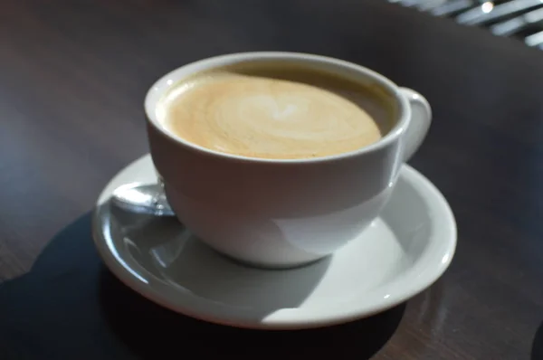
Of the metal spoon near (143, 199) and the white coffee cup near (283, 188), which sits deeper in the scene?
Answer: the metal spoon
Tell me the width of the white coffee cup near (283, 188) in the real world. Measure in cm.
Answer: 10.1 cm
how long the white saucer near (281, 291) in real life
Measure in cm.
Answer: 14.3 cm
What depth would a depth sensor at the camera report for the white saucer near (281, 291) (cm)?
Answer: 39.0 cm
